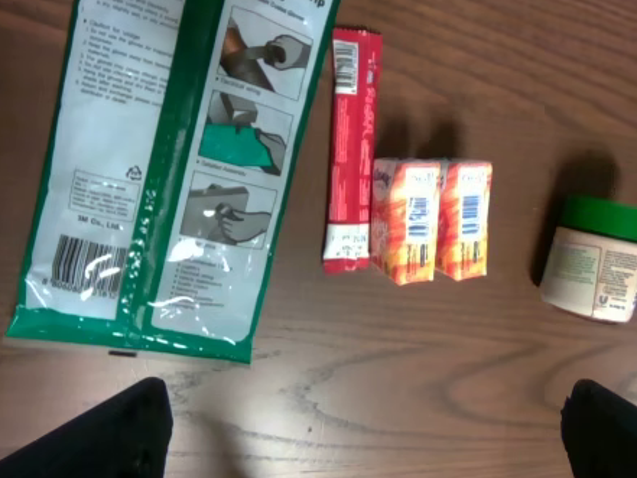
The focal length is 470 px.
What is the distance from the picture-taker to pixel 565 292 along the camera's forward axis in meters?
0.317

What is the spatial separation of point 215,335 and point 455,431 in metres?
0.216

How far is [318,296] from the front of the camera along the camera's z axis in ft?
1.082

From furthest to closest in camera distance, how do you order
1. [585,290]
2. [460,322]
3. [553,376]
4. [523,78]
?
[553,376], [460,322], [523,78], [585,290]

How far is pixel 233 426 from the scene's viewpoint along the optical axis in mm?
336

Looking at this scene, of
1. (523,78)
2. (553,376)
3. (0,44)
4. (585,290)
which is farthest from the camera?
(553,376)

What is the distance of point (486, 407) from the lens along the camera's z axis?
0.380 m

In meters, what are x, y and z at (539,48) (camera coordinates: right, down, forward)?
(0.161, -0.139, 0.326)

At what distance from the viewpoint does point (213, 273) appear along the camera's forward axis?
0.295 m

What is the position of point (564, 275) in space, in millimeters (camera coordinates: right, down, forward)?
(175, 26, 319)

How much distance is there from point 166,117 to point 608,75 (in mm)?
323

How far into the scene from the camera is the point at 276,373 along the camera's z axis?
33.5 centimetres

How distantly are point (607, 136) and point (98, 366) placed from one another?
0.405m

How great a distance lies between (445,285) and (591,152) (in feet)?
0.521

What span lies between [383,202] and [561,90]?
0.174 meters

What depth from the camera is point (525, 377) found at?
1.255 feet

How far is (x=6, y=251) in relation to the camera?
284 millimetres

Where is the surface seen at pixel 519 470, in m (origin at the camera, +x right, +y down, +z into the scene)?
(0.179, 0.207, 0.401)

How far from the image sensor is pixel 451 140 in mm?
326

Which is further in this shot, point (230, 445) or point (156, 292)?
point (230, 445)

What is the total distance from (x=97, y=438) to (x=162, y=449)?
25 mm

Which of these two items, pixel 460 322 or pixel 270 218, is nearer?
pixel 270 218

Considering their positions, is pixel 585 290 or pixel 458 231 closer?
pixel 458 231
